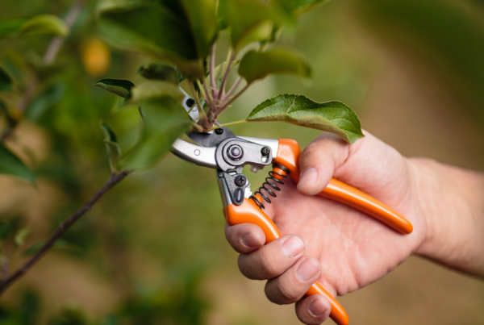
| proximity winner the metal spring at pixel <270, 185> vs the green leaf at pixel <310, 115> | the green leaf |
| the orange rubber grip at pixel <342, 190> camera depth | 12.6 inches |
